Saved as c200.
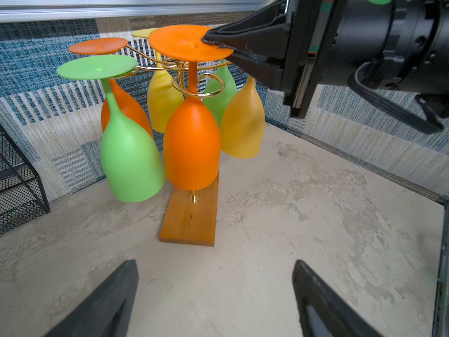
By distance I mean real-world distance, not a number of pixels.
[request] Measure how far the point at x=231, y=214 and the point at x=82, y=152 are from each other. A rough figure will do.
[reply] They're about 428 mm apart.
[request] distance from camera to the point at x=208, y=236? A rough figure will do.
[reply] It's roughly 411 mm from the lens.
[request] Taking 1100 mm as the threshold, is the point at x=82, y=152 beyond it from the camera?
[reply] Nope
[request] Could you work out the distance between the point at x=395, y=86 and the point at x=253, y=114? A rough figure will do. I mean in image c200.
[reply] Somewhere around 191 mm.
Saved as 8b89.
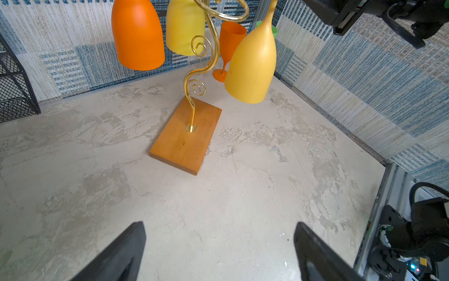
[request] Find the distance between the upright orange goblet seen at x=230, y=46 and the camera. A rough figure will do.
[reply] Somewhere near 534 mm.
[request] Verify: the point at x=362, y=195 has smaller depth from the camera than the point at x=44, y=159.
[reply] Nope
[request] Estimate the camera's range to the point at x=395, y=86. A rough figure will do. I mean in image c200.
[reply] The depth is 148 mm.
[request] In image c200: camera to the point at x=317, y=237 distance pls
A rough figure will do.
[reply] I'd estimate 454 mm.
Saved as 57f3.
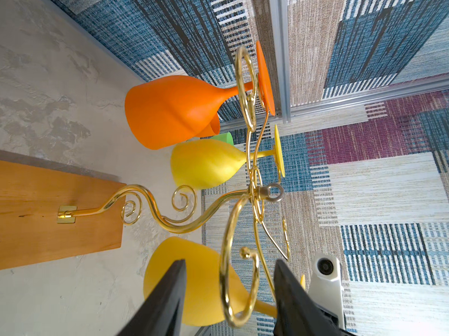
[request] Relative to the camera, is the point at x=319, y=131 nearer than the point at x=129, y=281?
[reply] Nope
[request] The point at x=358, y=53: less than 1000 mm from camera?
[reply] Yep
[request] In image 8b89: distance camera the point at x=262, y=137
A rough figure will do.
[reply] Close to 537 mm.
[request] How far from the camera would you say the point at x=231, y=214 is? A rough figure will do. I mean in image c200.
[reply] 479 mm from the camera.
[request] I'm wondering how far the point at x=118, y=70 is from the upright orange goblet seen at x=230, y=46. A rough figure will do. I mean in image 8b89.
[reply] About 352 mm apart.
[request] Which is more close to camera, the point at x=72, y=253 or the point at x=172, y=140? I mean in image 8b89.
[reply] The point at x=72, y=253, I think.
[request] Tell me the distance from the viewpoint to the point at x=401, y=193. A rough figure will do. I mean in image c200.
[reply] Roughly 577 mm.
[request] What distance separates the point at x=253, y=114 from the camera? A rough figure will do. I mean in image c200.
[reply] 319 mm or so.
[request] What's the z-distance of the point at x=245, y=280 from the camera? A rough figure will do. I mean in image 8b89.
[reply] Around 329 mm.
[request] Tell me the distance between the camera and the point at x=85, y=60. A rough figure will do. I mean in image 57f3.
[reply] Roughly 374 mm.
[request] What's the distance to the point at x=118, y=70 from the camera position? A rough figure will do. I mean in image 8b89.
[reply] 502 mm or so.
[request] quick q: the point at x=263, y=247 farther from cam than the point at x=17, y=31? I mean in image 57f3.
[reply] Yep
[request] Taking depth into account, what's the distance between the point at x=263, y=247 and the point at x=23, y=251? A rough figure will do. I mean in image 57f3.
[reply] Roughly 645 mm.
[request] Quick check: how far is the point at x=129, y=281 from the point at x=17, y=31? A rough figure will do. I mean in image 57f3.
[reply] Roughly 455 mm in a straight line.
